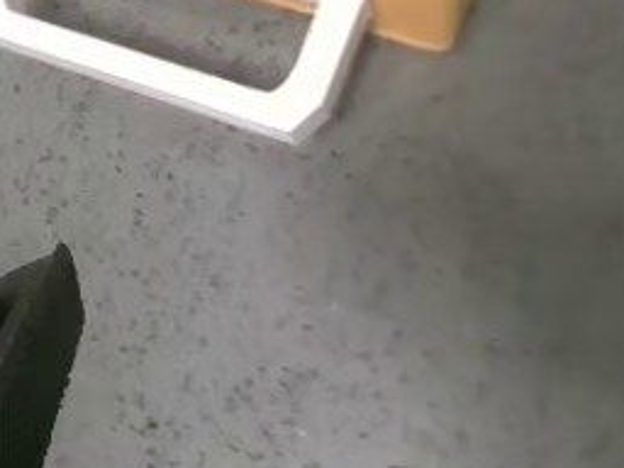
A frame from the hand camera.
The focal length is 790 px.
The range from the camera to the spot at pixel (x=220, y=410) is 11.9 in.
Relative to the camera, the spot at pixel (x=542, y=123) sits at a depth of 12.0 in.
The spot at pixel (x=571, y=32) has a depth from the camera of 12.2 in.
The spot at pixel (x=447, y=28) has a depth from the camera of 11.4 in.
